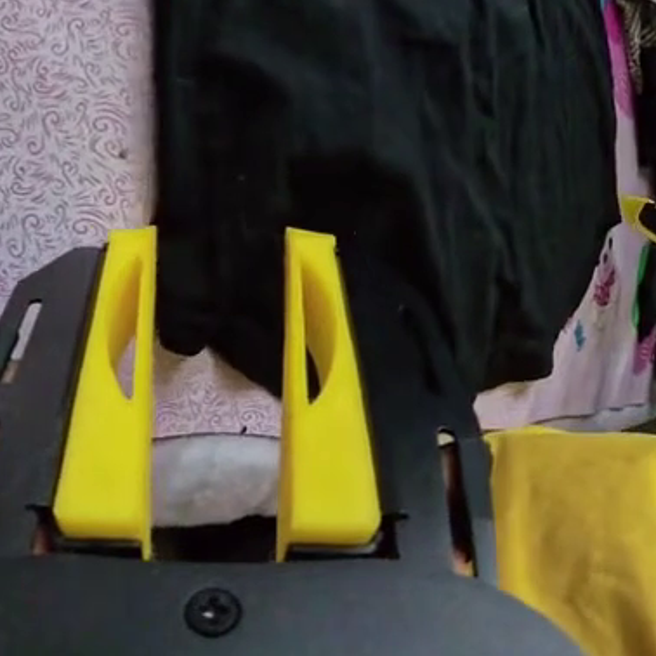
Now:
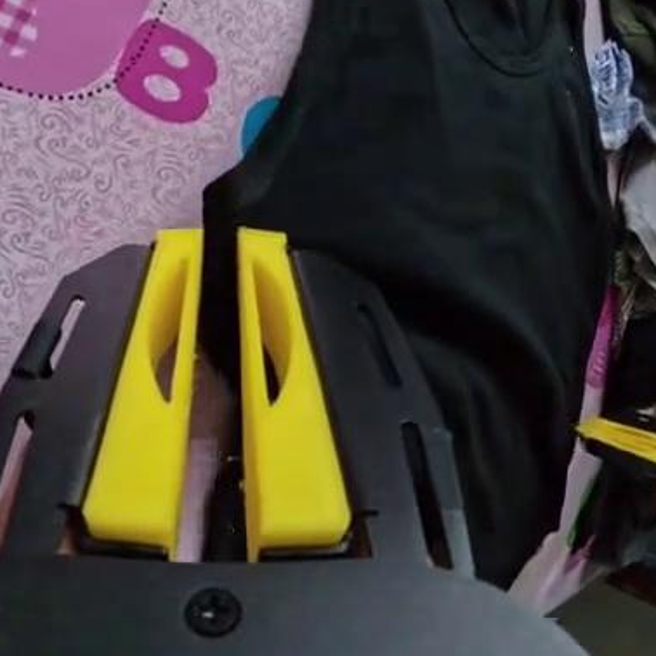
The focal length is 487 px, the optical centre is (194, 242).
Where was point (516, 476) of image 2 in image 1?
[559, 142]
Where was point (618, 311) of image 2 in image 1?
[628, 35]
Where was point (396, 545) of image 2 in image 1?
on the gripper
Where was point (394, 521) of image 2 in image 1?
on the gripper
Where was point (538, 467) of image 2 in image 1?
[582, 152]
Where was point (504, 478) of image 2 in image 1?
[545, 132]
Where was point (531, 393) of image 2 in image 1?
[547, 32]
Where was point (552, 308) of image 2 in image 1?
out of view
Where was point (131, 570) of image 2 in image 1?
on the gripper
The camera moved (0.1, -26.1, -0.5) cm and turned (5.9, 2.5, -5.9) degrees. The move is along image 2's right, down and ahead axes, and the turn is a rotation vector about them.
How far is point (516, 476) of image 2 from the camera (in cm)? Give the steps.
Match in image 1: (559, 142)
Lens distortion: too large to triangulate
Depth ≈ 40.7 cm
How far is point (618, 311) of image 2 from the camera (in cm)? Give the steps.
Match in image 1: (628, 35)
Lens distortion: too large to triangulate
Depth ≈ 51.0 cm
